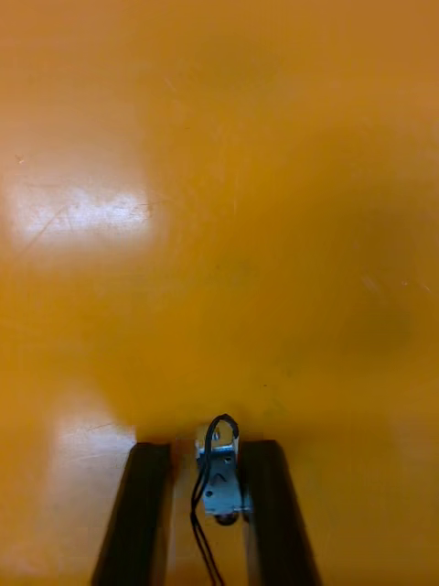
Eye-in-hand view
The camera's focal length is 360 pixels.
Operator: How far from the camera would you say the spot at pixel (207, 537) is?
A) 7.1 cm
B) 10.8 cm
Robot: B)
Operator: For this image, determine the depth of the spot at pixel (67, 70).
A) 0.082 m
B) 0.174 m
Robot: A)
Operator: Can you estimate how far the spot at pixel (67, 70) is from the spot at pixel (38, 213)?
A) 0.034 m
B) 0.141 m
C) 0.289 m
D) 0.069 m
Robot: A)
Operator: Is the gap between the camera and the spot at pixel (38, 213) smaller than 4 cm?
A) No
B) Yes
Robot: A)
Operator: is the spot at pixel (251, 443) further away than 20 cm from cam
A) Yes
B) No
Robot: B)
